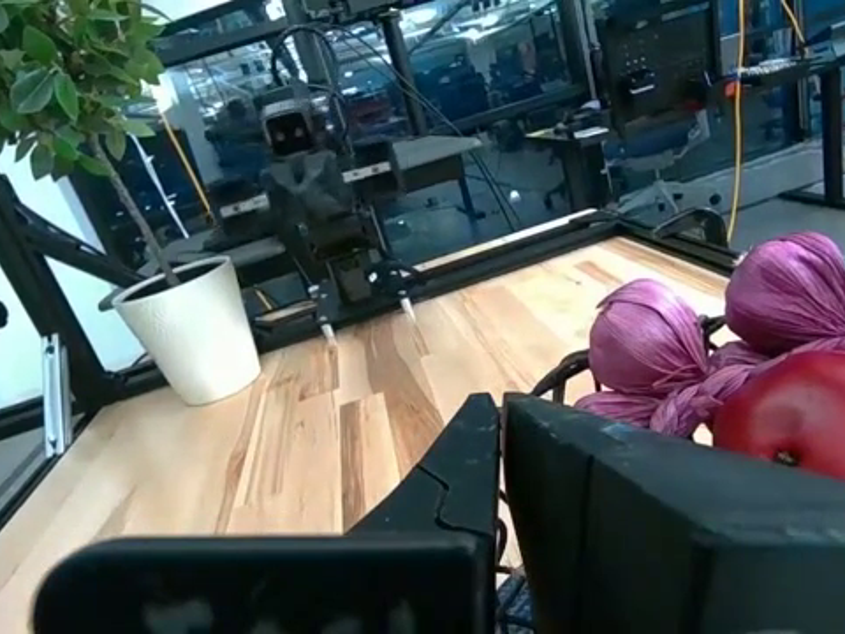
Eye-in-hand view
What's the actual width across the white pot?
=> 10.8 centimeters.
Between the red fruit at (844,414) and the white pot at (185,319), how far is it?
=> 57.9 centimeters.
